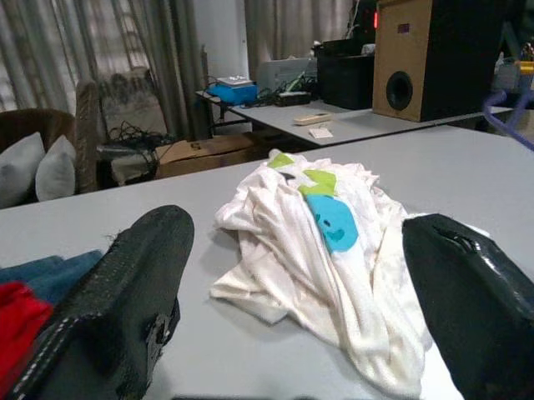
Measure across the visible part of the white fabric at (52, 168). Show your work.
True span: about 13.6 cm
Edges: (37, 168), (74, 168)
Span in the image = 74 - 37 = 37 px
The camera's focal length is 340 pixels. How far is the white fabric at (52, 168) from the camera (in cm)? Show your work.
Depth = focal length * true span / span in the image = 340 * 13.6 / 37 = 125.0 cm
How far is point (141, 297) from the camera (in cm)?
6.8
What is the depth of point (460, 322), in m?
0.07
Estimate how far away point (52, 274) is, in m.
0.29
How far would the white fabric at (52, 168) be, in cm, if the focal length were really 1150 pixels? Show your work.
Depth = focal length * true span / span in the image = 1150 * 13.6 / 37 = 422.7 cm
